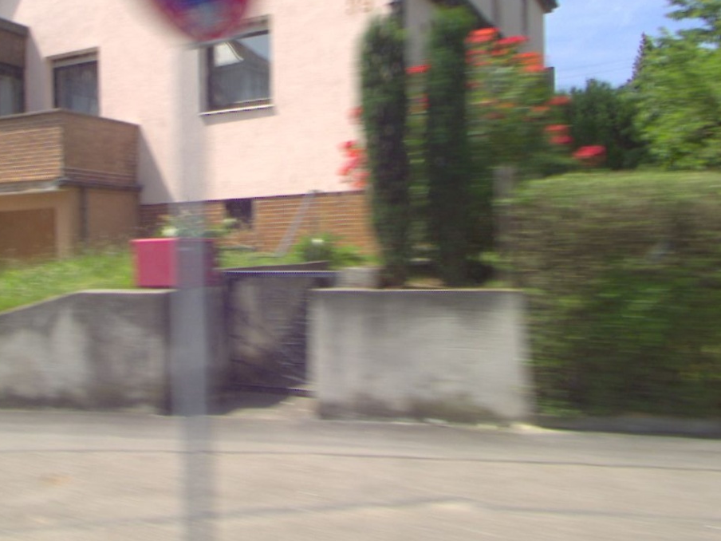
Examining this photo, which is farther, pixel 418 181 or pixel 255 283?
pixel 255 283

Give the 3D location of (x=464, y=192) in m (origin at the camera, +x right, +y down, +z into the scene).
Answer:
(0.76, -0.56, 6.07)

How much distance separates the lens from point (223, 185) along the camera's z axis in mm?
11781

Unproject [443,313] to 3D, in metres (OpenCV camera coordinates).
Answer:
(0.57, 0.30, 5.80)

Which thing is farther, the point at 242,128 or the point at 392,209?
the point at 242,128

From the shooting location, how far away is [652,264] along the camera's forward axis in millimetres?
5779

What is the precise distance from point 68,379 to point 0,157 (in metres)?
6.60

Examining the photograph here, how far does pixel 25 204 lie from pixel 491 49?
25.0ft

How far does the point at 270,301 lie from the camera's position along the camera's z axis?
7.63 metres

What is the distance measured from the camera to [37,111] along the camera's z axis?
43.6 feet

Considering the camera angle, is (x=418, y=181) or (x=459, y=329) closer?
(x=459, y=329)

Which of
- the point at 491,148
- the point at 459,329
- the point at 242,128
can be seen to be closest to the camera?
the point at 459,329

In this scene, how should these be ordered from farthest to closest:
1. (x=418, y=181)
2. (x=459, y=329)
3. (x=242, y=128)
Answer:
(x=242, y=128) → (x=418, y=181) → (x=459, y=329)

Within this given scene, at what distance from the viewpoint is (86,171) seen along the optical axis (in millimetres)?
11197

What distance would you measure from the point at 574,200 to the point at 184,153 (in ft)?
25.6

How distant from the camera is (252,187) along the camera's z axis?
1172 centimetres

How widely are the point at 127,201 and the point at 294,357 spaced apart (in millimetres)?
5804

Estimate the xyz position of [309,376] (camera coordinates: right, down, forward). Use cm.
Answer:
(-49, 93, 722)

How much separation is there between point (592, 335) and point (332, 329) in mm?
1760

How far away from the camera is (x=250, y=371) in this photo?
719 cm

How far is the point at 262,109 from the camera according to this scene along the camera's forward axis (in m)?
11.6

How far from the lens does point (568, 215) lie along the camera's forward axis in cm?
573

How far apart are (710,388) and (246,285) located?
361 cm
